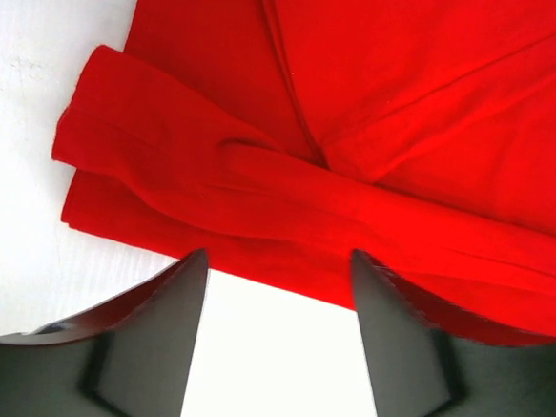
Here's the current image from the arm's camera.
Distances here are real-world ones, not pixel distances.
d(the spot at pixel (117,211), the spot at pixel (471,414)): 164 mm
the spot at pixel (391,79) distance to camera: 179 mm
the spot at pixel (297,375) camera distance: 220 mm
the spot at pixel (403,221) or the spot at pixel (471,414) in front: The spot at pixel (471,414)
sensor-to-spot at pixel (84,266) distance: 185 mm
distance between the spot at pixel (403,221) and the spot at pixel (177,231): 116 mm
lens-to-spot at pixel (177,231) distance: 186 mm
